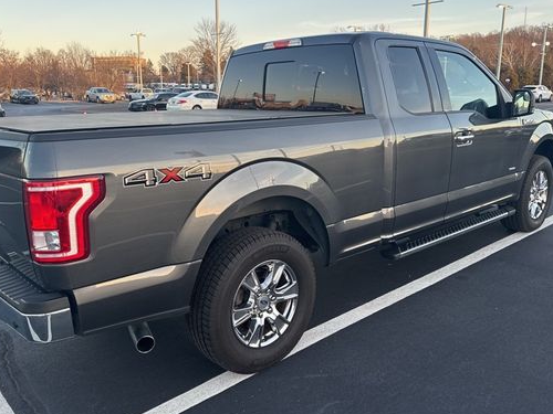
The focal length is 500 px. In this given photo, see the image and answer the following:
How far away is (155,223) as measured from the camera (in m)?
2.38

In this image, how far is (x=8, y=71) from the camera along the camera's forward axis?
195 ft

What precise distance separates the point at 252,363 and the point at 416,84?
8.22 ft

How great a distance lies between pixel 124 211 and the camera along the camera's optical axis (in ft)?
7.44

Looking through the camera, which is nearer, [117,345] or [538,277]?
[117,345]

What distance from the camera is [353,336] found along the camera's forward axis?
345 centimetres

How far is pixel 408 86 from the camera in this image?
12.8 feet

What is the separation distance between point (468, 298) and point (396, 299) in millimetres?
573

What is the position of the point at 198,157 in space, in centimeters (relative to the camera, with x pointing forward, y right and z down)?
(252, -40, -26)

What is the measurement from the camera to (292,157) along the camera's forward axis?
297cm

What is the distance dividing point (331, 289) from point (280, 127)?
1804 mm

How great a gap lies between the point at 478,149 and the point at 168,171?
10.3 ft

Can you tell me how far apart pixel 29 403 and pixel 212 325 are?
1.10 meters

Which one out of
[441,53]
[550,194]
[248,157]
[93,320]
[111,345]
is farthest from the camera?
[550,194]

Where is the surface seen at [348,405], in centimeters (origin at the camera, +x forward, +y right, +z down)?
(271, 39, 107)

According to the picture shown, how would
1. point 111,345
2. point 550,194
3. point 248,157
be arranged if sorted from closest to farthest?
point 248,157 < point 111,345 < point 550,194

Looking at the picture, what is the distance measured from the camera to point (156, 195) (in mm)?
2356

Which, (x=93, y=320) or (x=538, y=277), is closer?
(x=93, y=320)

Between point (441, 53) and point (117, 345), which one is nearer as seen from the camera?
point (117, 345)

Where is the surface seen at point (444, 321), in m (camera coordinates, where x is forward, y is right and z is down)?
(3.66, 1.21, 0.83)

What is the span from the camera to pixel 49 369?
3030mm

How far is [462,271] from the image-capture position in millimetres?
4606

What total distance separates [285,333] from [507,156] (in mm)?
3102
